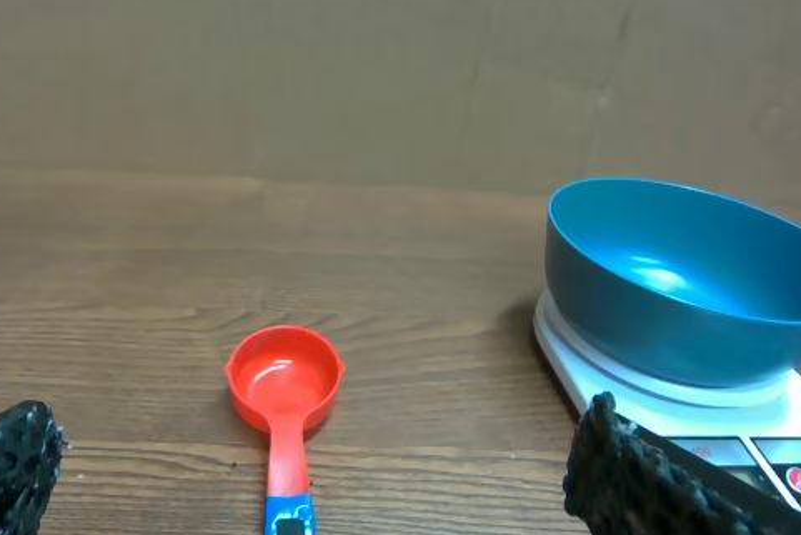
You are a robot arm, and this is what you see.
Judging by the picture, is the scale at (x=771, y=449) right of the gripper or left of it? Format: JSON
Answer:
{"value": "right"}
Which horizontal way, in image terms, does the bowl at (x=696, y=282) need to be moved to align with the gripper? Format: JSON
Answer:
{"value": "left"}
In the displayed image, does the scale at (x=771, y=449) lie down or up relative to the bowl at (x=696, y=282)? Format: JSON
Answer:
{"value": "down"}
